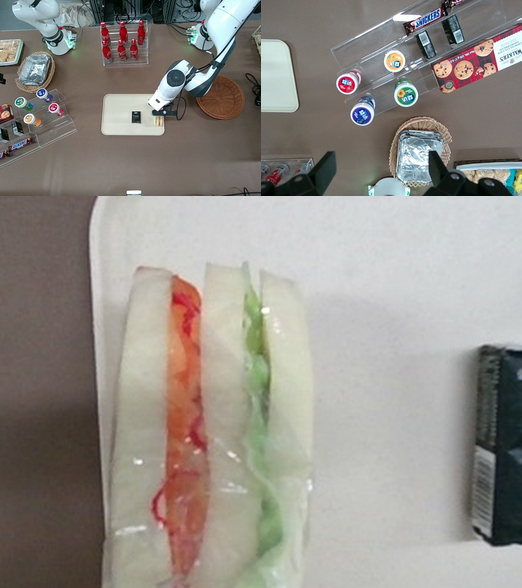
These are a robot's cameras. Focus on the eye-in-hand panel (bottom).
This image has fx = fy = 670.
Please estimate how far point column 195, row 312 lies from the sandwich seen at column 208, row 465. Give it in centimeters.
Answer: 4.8 cm.
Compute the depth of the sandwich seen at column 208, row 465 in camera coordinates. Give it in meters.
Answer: 0.158 m.
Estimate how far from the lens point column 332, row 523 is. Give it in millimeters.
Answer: 265 mm.
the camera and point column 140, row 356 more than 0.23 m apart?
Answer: No.
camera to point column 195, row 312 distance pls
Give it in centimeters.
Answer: 18.6 cm.
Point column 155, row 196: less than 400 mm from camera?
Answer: Yes.
